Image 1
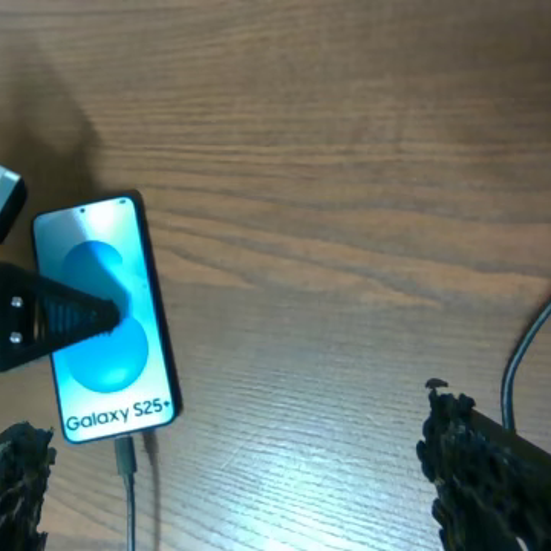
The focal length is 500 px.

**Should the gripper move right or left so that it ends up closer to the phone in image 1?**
left

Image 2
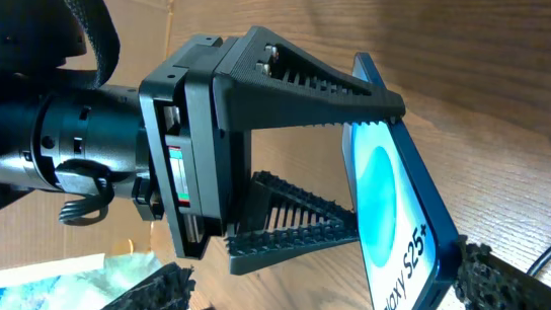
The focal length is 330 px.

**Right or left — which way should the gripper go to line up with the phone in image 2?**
right

